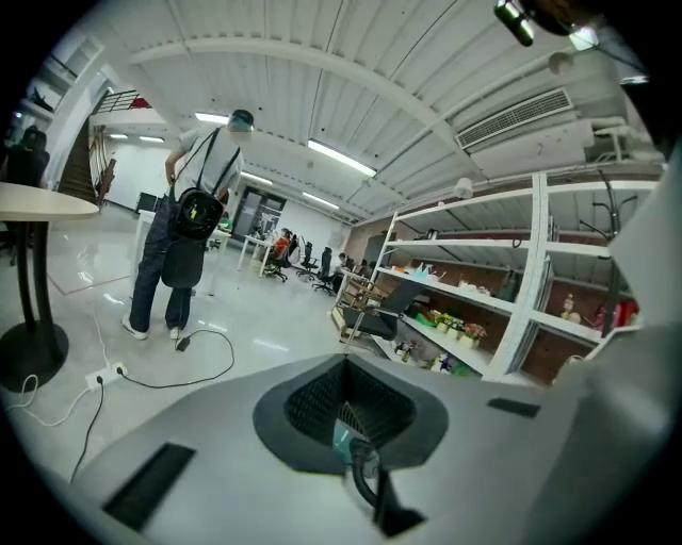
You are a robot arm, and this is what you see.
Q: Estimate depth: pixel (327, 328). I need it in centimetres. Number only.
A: 216.2
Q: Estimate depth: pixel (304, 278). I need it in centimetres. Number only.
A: 505.4
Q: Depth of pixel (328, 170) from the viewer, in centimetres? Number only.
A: 363.0
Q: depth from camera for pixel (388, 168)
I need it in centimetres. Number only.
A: 279.2
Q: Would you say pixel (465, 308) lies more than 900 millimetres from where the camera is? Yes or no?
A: Yes.
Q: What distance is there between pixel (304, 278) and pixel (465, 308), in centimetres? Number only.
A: 439.3
